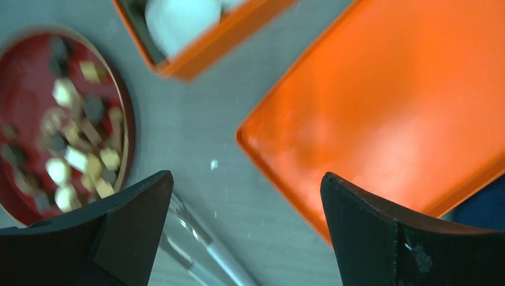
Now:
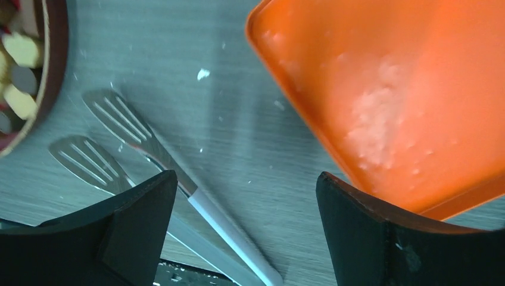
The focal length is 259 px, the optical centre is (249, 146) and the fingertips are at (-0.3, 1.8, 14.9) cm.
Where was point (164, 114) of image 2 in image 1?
[191, 191]
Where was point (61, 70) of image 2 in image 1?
[129, 167]
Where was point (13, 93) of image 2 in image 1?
[101, 183]
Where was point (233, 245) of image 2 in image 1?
[239, 283]
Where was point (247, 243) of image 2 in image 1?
[251, 282]
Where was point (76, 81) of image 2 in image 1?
[137, 172]
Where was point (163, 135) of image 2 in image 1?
[191, 205]
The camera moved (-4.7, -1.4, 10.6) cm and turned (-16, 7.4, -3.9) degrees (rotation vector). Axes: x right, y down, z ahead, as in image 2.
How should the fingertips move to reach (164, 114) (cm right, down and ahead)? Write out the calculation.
Same point in image 1: (191, 191)
Lens distortion: small
Corrected for the turn = (191, 191) rotated by (16, -7.4, 3.9) degrees = (154, 113)
Shift in x = 154 - 164 = -10 px
Pixels from centre = 154 - 249 = -95 px
Depth = (focal length * move right - pixels from centre * move ahead) / shift = (259 * (-4.7) - (-95) * 10.6) / (-10) = (-1217.3 - (-1007)) / (-10) = -210.3 / (-10) = 21.0 cm
Right of the camera = (x - centre x) * depth / focal length = (164 - 249) * 21.0 / 259 = -6.9 cm
Down from the camera = (y - centre y) * depth / focal length = (114 - 146) * 21.0 / 259 = -2.6 cm
Offset = (right, down, depth) - fingertips = (-6.9, -2.6, 21.0) - (-0.3, 1.8, 14.9) = (-6.6, -4.4, 6.1) cm
If I closed now, would that point be between the fingertips? no
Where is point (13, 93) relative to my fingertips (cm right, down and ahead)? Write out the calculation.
Same point in image 1: (101, 183)
Lens distortion: small
Corrected for the turn = (101, 183) rotated by (16, -7.4, 3.9) degrees = (52, 98)
Shift in x = 52 - 13 = 39 px
Pixels from centre = 52 - 249 = -197 px
Depth = (focal length * move right - pixels from centre * move ahead) / shift = (259 * (-4.7) - (-197) * 10.6) / 39 = (-1217.3 - (-2088.2)) / 39 = 870.9 / 39 = 22.3 cm
Right of the camera: about -20.6 cm
Down from the camera: about -4.6 cm
Offset = (right, down, depth) - fingertips = (-20.6, -4.6, 22.3) - (-0.3, 1.8, 14.9) = (-20.3, -6.4, 7.4) cm
If I closed now, would that point be between the fingertips? no
